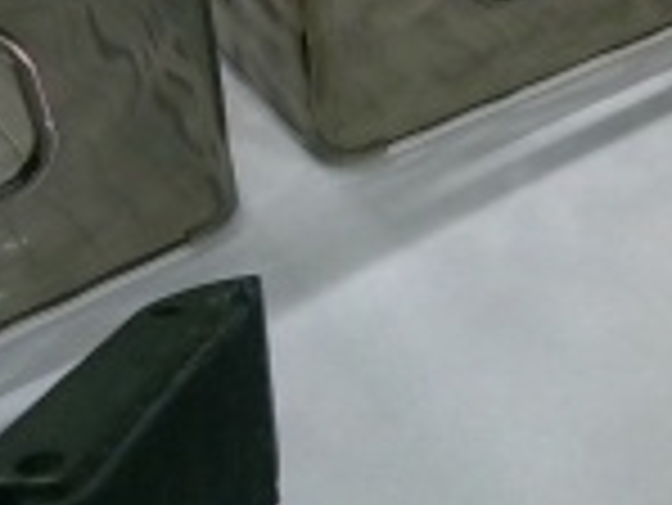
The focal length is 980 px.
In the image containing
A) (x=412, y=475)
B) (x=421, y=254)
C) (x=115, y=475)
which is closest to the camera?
(x=115, y=475)

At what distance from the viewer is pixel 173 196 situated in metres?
0.193

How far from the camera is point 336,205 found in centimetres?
21.1

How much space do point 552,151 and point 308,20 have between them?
6.4 cm

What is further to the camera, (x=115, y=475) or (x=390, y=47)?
(x=390, y=47)

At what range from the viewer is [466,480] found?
16.4 centimetres

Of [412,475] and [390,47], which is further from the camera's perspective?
[390,47]

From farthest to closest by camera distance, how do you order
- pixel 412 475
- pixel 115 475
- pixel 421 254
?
pixel 421 254 → pixel 412 475 → pixel 115 475

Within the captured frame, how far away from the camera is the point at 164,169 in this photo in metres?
0.187

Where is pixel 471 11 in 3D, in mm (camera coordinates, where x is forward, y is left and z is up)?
(205, -29, 51)

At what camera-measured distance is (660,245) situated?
0.652ft

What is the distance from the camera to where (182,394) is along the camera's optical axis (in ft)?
0.267

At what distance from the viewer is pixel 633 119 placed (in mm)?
228

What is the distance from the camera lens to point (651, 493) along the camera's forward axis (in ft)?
0.523

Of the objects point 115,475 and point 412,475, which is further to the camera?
point 412,475

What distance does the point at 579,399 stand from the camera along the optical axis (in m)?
0.174

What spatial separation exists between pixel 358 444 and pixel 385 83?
0.253 ft

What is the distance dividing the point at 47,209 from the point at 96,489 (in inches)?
4.56

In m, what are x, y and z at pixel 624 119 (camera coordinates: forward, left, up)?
(0.228, -0.069, 0.032)

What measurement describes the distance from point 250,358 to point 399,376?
0.089 metres

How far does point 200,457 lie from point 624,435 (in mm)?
105

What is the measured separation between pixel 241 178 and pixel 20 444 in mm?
147

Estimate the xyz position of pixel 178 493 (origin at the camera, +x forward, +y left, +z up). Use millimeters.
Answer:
(80, 12, -19)
